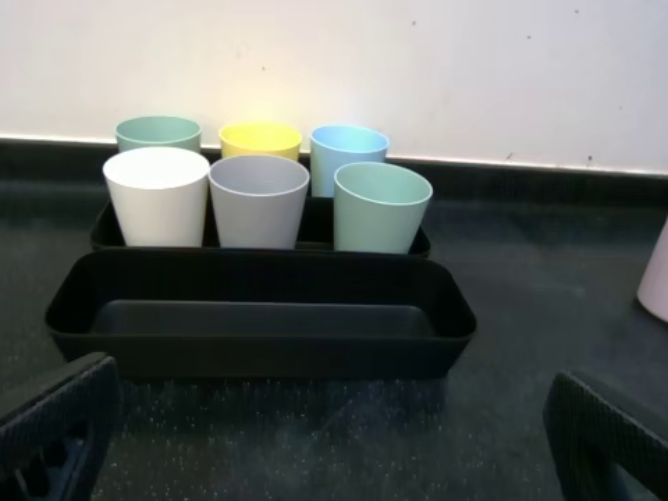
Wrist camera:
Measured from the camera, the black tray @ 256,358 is 0.269m away.
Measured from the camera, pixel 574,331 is 0.364m away.
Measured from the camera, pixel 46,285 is 0.335m away.
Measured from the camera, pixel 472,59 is 0.472m away.
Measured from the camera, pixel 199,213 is 0.337m away.
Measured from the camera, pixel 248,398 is 0.270m away.
